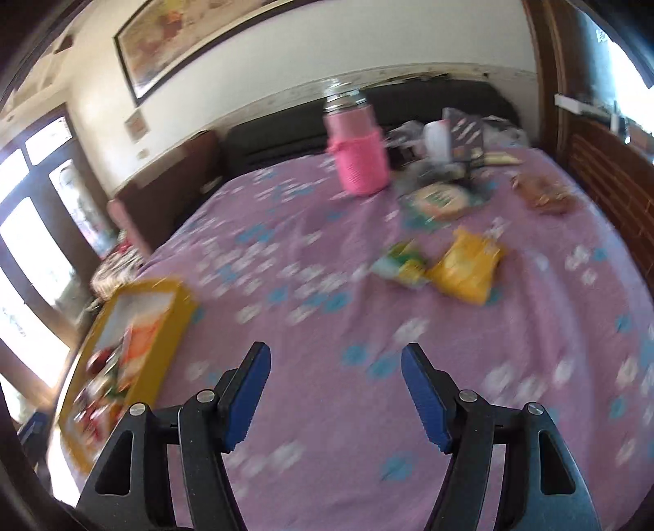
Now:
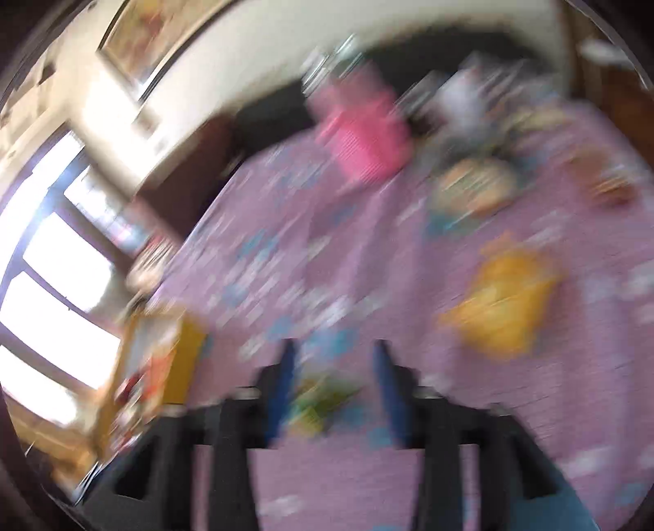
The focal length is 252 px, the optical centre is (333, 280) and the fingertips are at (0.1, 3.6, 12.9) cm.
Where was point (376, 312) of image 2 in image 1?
[364, 280]
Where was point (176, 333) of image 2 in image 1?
[165, 304]
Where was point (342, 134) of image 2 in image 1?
[341, 155]
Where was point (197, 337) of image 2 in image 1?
[190, 306]
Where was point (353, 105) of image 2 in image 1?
[353, 133]
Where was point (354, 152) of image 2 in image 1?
[350, 169]
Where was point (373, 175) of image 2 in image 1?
[364, 188]
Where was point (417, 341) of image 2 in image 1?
[398, 297]
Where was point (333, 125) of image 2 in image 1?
[334, 147]
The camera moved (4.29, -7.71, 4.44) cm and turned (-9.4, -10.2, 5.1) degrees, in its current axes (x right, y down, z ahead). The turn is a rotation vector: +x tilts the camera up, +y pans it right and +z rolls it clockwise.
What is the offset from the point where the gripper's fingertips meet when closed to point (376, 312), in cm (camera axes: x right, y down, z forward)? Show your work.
Match in image 1: (364, 280)
Lens distortion: small
Corrected for the turn = (364, 280) rotated by (9.4, 10.2, -5.1) degrees = (410, 232)
Shift in y = 232 − 312 = -80 px
Pixels from centre = 232 − 280 = -48 px
Depth = (focal length × move down − pixels from centre × move ahead) ÷ shift = (252 × (-7.71) − (-48) × 4.44) ÷ (-80) = (-1942.92 − (-213.12)) ÷ (-80) = -1729.8 ÷ (-80) = 21.6 cm
Right of the camera = (x − centre x) × depth ÷ focal length = (376 − 333) × 21.6 ÷ 252 = 3.7 cm
Down from the camera = (y − centre y) × depth ÷ focal length = (312 − 280) × 21.6 ÷ 252 = 2.7 cm
Offset = (right, down, depth) − fingertips = (3.7, 2.7, 21.6) − (0.1, 3.6, 12.9) = (3.6, -0.9, 8.7) cm
Between the fingers? no
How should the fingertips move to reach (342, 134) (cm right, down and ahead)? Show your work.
Match in image 1: (341, 155)
Lens distortion: large, but it has little effect on this depth
Corrected for the turn = (341, 155) rotated by (9.4, 10.2, -5.1) degrees = (375, 93)
Shift in y = 93 − 134 = -41 px
Pixels from centre = 93 − 280 = -187 px
Depth = (focal length × move down − pixels from centre × move ahead) ÷ shift = (252 × (-7.71) − (-187) × 4.44) ÷ (-41) = (-1942.92 − (-830.28)) ÷ (-41) = -1112.64 ÷ (-41) = 27.1 cm
Right of the camera ≈ 1.0 cm
Down from the camera ≈ -18.0 cm
Offset = (right, down, depth) − fingertips = (1.0, -18.0, 27.1) − (0.1, 3.6, 12.9) = (0.9, -21.6, 14.2) cm
Between the fingers? no
